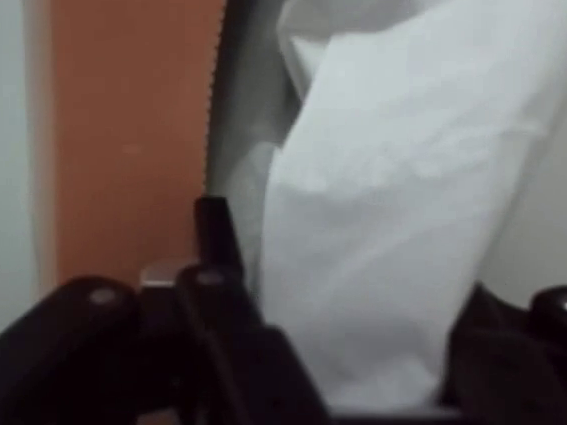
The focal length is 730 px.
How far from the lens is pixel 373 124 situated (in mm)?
130

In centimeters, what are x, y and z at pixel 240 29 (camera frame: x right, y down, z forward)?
(-1.0, -4.1, 16.2)

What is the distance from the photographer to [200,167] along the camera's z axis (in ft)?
0.558

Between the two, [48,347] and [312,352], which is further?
[312,352]

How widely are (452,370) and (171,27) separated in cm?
9.4

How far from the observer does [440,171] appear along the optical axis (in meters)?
0.125

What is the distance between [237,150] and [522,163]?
6.6cm

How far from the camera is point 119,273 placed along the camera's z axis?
174 millimetres

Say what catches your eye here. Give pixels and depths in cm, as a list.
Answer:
- crumpled white tissue (394, 184): 12.5 cm

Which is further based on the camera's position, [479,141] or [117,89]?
[117,89]

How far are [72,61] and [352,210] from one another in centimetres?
7.4

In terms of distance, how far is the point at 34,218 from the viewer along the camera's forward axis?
29.4 cm

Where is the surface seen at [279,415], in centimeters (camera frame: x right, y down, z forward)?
(-0.1, 2.4, 8.9)

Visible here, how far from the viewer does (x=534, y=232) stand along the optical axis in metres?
0.409

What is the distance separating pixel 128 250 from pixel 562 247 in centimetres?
30.8

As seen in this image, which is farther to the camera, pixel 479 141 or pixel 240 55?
pixel 240 55

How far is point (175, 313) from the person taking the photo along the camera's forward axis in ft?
0.409

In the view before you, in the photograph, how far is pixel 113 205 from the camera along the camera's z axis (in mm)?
169
